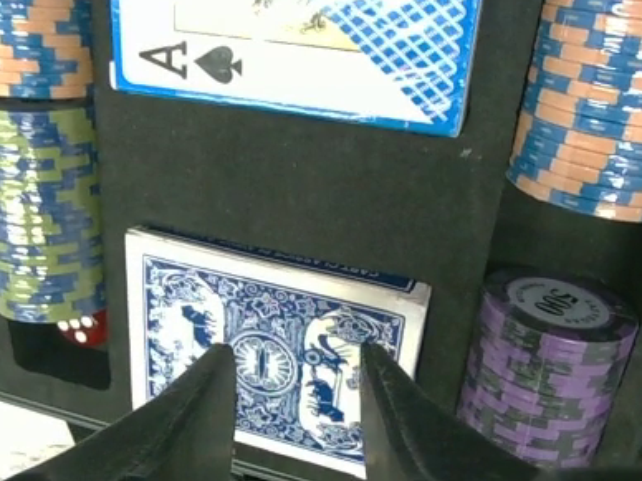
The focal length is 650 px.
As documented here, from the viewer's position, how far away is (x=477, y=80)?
15.4 centimetres

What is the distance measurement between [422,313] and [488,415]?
1.28 inches

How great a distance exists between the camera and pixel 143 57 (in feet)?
0.54

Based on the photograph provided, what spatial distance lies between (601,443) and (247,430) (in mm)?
105

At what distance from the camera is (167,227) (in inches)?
7.57

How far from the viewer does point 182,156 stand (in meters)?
0.18

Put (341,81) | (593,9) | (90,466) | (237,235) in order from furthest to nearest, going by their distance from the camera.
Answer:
(237,235)
(341,81)
(593,9)
(90,466)

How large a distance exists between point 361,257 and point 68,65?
9.4 centimetres

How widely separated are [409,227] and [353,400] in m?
0.06

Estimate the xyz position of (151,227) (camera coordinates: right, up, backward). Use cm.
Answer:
(-5.0, 0.4, -19.4)

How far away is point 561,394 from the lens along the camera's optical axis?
0.16 metres

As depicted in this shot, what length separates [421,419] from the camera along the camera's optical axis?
3.78 inches

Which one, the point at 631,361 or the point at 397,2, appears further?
the point at 631,361

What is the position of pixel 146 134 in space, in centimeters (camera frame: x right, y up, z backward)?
(-4.9, 3.0, -18.4)

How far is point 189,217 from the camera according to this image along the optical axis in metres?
0.19

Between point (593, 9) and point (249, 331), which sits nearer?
point (593, 9)

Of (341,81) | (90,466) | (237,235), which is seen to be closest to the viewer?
(90,466)

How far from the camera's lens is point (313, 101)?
158mm

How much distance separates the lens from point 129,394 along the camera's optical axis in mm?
222

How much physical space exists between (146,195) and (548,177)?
112mm

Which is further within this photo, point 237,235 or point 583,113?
point 237,235

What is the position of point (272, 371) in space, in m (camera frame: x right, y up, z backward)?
(-0.014, -0.039, -0.191)

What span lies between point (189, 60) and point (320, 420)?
108 mm
